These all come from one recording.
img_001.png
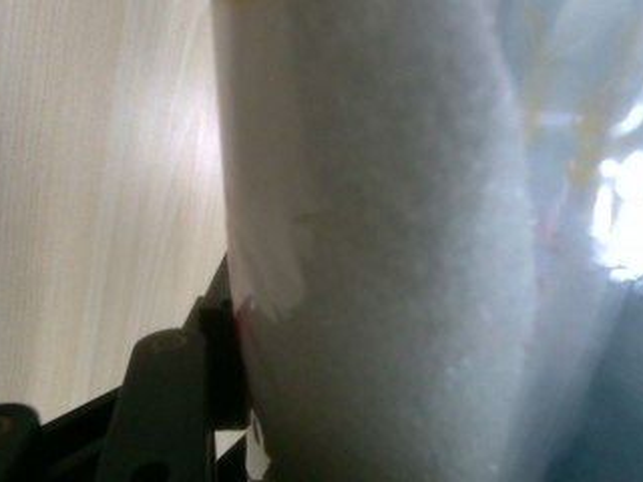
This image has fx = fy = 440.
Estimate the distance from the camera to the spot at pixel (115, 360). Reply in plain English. The estimated depth of the spot at pixel (115, 360) from the camera is 24.1cm.
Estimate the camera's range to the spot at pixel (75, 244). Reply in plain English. The camera sees the spot at pixel (75, 244) at a depth of 19.6cm.
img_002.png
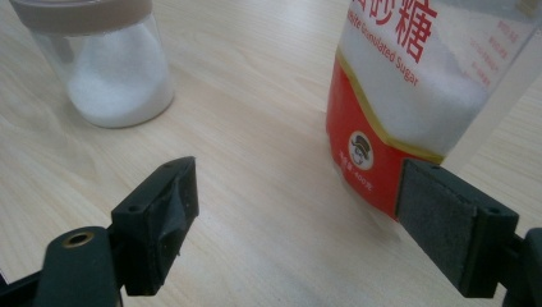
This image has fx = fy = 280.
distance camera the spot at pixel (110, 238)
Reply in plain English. The distance from the camera to the spot at pixel (110, 238) is 6.1cm.
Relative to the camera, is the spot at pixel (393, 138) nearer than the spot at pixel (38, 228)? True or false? True.
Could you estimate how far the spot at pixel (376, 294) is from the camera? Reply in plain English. Relative to the camera, the spot at pixel (376, 294) sits at a depth of 14.0cm.
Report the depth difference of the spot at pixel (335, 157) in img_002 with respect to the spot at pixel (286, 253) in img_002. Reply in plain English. The distance from the camera to the spot at pixel (335, 157) in img_002 exceeds that to the spot at pixel (286, 253) in img_002 by 4.0cm.
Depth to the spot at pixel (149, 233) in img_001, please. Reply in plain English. From the lens, the spot at pixel (149, 233) in img_001 is about 24.3cm away.
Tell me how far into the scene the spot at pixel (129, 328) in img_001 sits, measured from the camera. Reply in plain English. Relative to the camera, the spot at pixel (129, 328) in img_001 sits at a depth of 24.6cm.
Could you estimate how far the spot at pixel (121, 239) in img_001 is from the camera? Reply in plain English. Measured from the camera, the spot at pixel (121, 239) in img_001 is 22.3cm away.
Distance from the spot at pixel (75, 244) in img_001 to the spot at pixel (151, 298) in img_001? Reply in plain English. The Euclidean distance from the spot at pixel (151, 298) in img_001 to the spot at pixel (75, 244) in img_001 measures 7.2cm.
